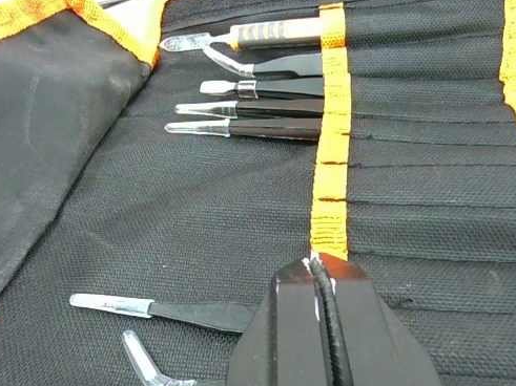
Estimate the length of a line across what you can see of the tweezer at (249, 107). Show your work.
Real size ≈ 5.9 cm
Edge pixels: (174, 109), (323, 107)
Size in pixels = √((323 − 174)² + (109 − 107)²) = 149 px
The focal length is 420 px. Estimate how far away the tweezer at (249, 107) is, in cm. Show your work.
Distance = focal length × real size ÷ size in pixels = 420 × 5.9 ÷ 149 = 16.6 cm
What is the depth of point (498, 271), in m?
0.107
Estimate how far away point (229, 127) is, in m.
0.153
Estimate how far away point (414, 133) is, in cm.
14.2
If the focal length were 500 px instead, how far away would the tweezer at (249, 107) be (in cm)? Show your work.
Distance = focal length × real size ÷ size in pixels = 500 × 5.9 ÷ 149 = 19.8 cm
